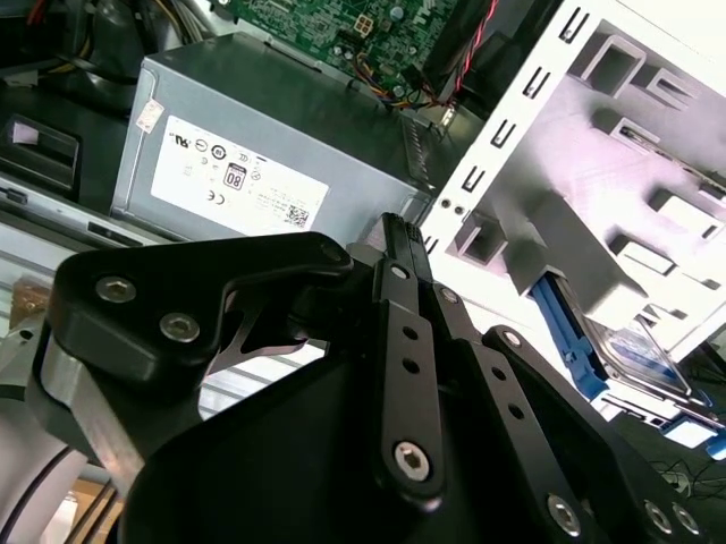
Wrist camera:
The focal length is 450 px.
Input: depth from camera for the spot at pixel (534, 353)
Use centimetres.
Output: 11.6 centimetres
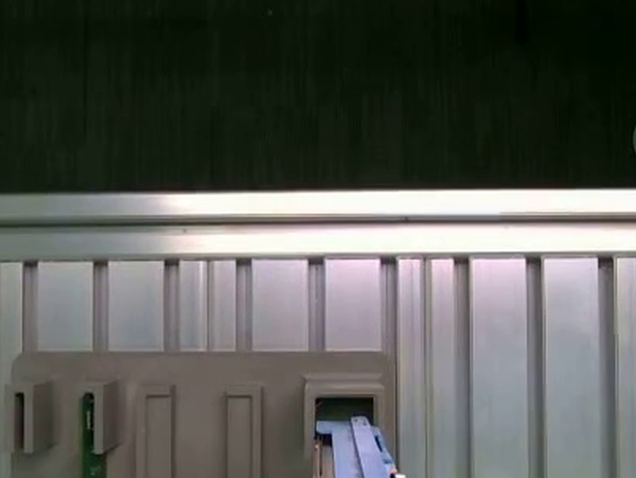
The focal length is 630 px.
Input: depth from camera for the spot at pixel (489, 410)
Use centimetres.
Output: 33.4 centimetres
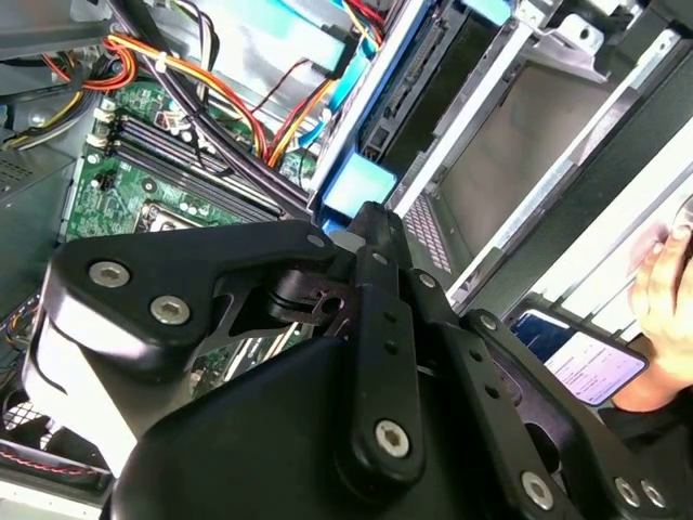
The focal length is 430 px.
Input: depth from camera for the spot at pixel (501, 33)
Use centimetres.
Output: 15.7 centimetres
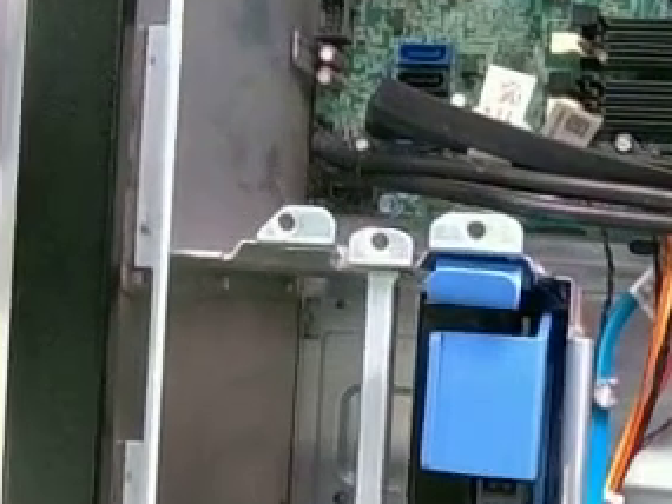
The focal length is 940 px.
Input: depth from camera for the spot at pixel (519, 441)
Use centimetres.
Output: 16.5 centimetres
